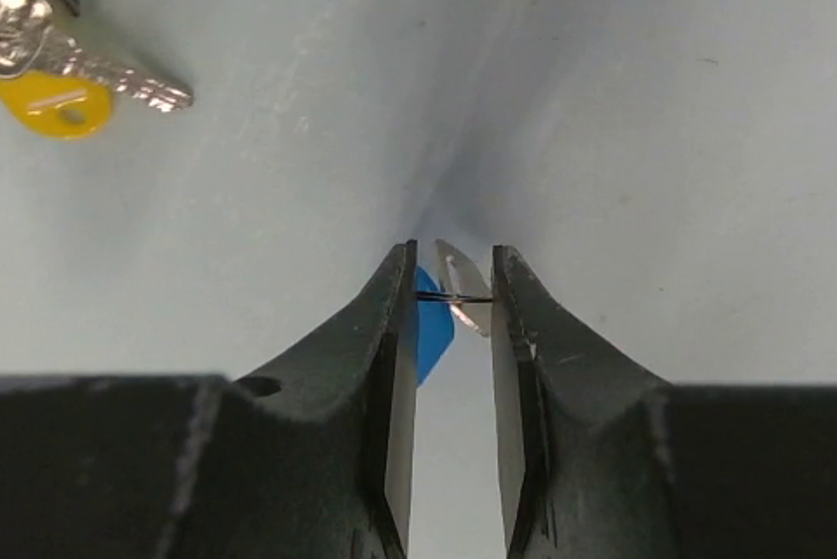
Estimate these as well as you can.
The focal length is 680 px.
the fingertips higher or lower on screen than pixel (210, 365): Higher.
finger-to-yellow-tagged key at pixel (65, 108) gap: 10.0 centimetres.
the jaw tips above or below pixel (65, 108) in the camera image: Below.
